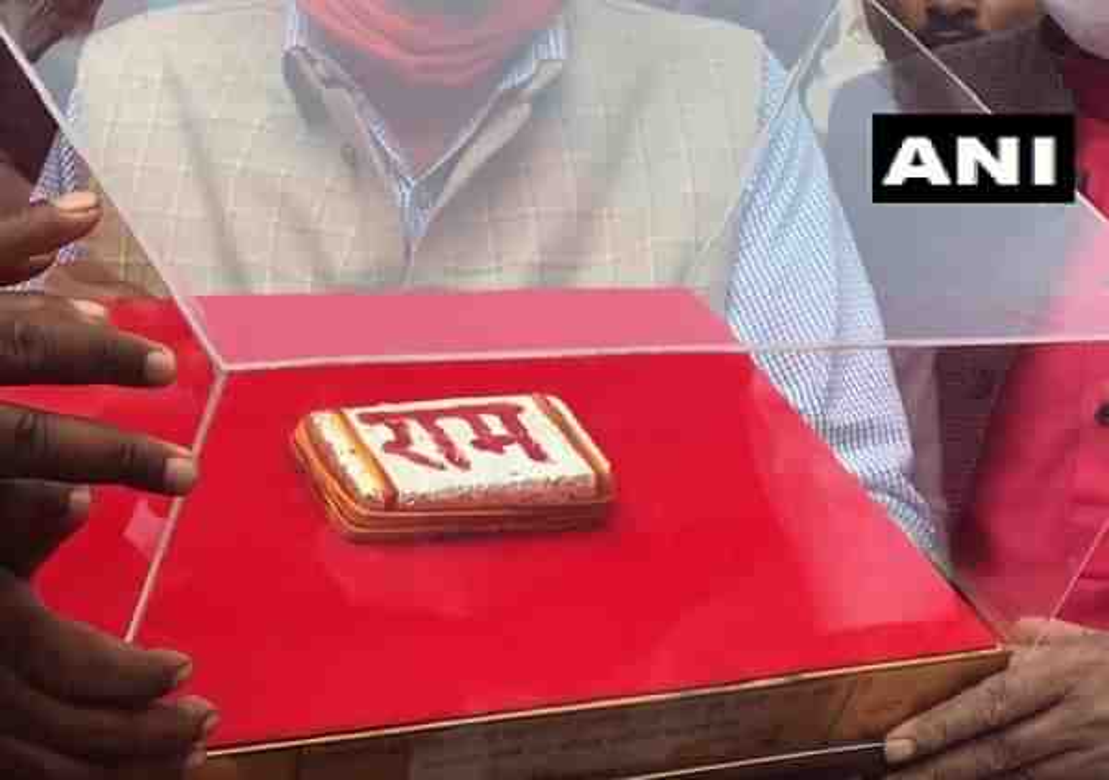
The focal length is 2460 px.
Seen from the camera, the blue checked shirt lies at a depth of 1228 millimeters.
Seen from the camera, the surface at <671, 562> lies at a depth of 1192 millimeters.
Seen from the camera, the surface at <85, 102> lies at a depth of 1055 millimeters.
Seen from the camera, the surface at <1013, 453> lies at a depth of 1330 millimeters.
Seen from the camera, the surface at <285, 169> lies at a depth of 1059 millimeters.
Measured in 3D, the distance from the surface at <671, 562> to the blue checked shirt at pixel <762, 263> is 158 millimeters.
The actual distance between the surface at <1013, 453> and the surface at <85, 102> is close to 550 millimeters.
